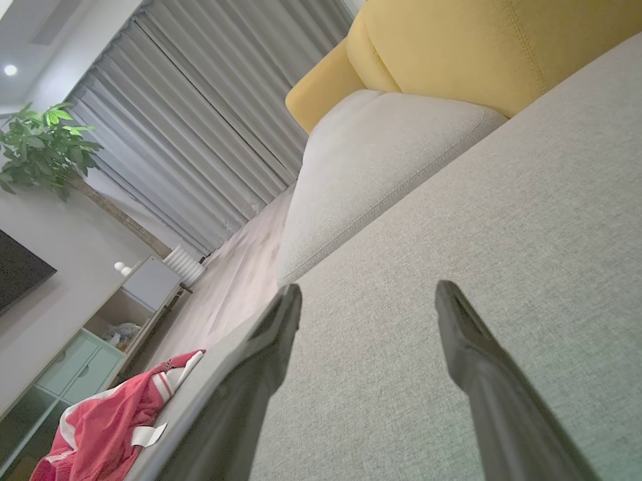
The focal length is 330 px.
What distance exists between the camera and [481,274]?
0.709ft

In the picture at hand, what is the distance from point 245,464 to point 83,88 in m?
4.549

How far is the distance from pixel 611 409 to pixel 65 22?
4381 mm

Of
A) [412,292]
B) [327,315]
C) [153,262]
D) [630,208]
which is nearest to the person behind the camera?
[630,208]

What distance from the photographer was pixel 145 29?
340.8cm

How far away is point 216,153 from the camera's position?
3.874m

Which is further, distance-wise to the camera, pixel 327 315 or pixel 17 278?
pixel 17 278

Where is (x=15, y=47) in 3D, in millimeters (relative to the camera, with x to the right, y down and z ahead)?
(-2555, -1614, 3050)

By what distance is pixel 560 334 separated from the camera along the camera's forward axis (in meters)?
0.152

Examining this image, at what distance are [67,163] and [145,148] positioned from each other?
0.817 m

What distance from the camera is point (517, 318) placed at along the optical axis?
0.572 feet

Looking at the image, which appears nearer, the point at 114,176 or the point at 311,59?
the point at 311,59

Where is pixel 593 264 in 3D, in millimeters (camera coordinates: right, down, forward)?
(152, 13, 165)

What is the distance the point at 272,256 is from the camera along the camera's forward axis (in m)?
2.240

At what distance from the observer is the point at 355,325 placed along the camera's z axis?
0.276 meters

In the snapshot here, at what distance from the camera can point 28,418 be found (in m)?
1.929

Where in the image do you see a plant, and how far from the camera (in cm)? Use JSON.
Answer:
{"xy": [45, 147], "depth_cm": 300.3}

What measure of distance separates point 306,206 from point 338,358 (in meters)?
0.594
